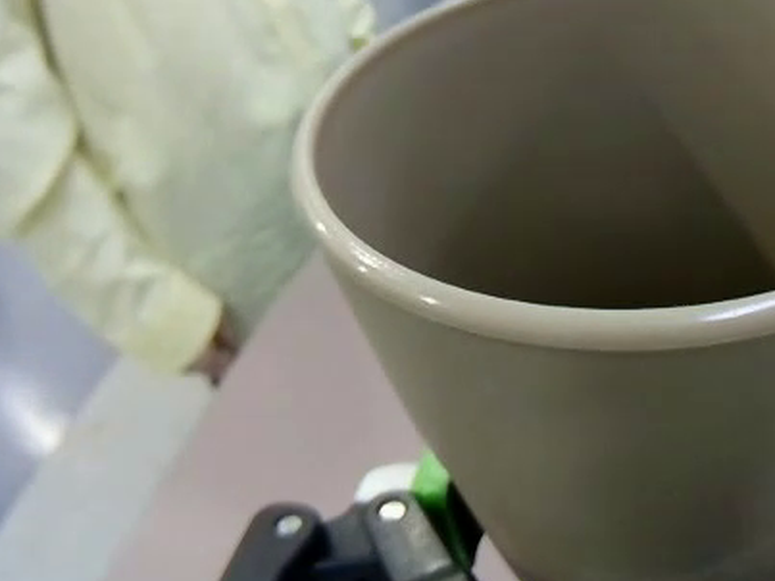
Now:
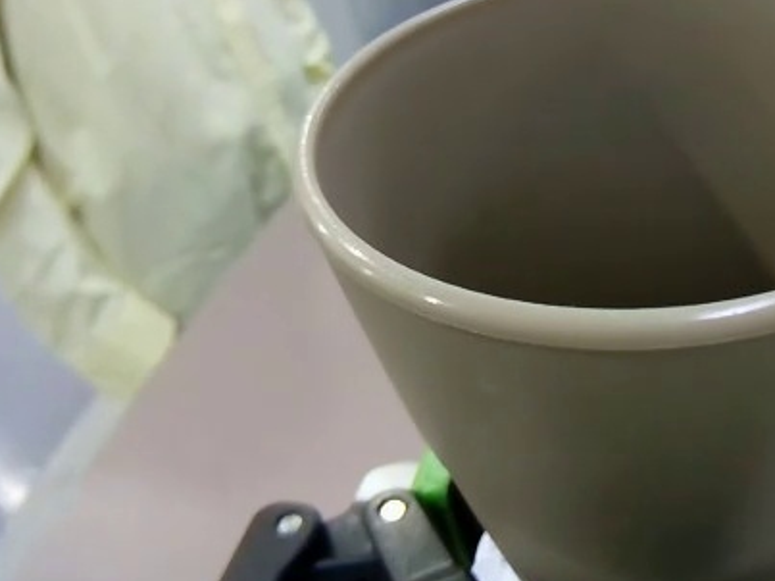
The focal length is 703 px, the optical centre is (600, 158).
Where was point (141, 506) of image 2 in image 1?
[203, 533]
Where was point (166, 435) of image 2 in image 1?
[225, 461]
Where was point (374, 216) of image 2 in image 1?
on the gripper
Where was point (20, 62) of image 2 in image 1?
[60, 54]
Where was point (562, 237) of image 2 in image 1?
moved
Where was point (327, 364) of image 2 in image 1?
[381, 394]
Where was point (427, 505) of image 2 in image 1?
on the gripper
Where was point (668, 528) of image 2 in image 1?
on the gripper
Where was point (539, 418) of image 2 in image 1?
on the gripper
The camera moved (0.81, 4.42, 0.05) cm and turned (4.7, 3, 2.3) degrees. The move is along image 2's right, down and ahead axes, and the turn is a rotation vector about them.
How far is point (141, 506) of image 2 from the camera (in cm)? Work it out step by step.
In image 1: (203, 533)
Lens distortion: too large to triangulate
Depth by eye ≈ 20.0 cm
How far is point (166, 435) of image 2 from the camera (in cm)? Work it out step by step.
In image 1: (225, 461)
Lens distortion: too large to triangulate
Depth by eye ≈ 23.1 cm
